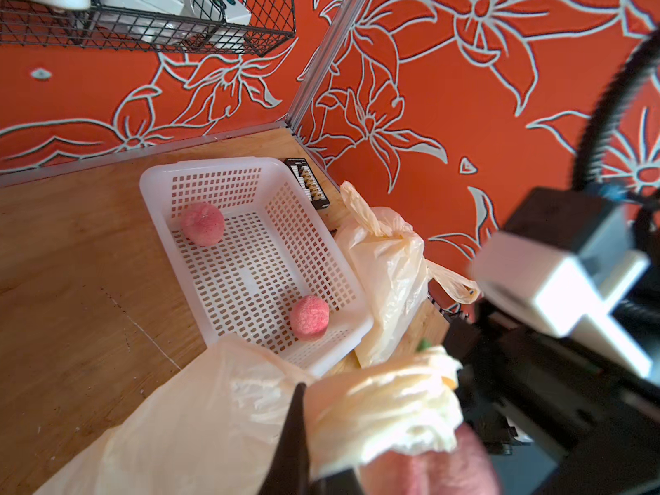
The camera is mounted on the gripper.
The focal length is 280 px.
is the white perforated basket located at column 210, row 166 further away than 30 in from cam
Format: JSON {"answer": false}
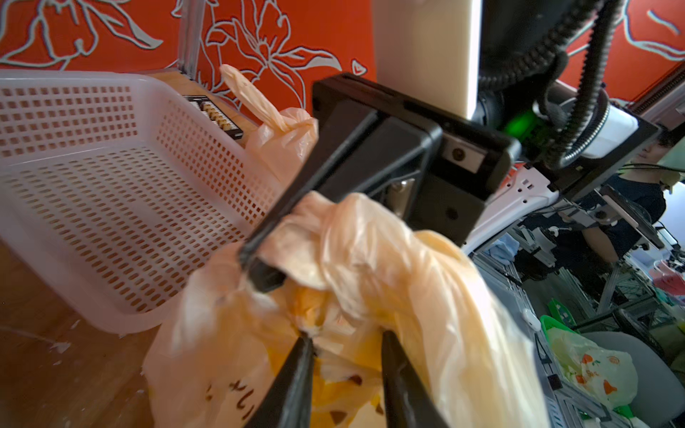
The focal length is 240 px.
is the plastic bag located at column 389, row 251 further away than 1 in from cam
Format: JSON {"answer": true}
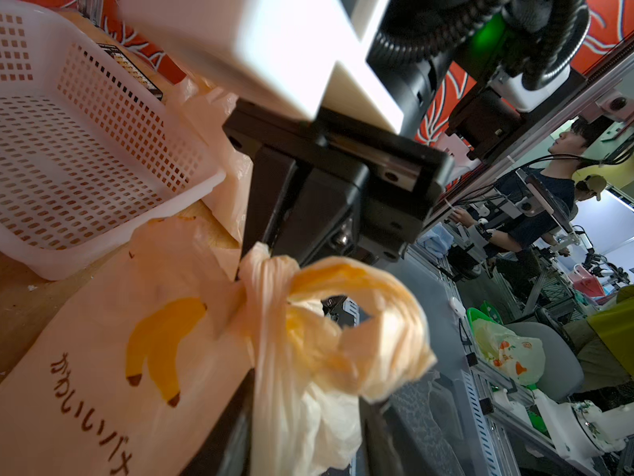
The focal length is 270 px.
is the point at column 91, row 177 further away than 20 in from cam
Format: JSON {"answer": false}
